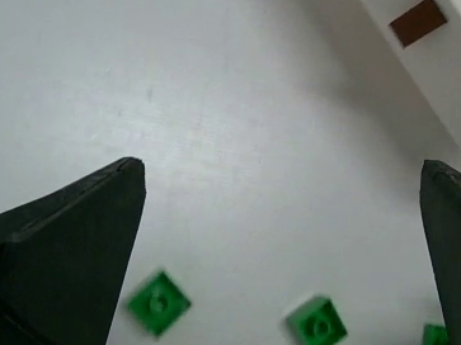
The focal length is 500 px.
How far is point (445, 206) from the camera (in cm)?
12.3
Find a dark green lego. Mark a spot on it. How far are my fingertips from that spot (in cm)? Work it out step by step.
Where the fingertips would meet: at (279, 170), depth ≈ 14.9 cm
Dark green lego: at (159, 305), depth ≈ 32.7 cm
Forward = object depth − fingertip depth = 32.7 − 14.9 = 17.8 cm
Right of the fingertips ≈ -8.6 cm
Down from the fingertips ≈ 10.9 cm
Straight-line distance = √(forward² + right² + down²) = √(17.8² + (-8.6)² + 10.9²) = 22.6 cm
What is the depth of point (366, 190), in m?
0.422
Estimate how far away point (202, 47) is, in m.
0.394
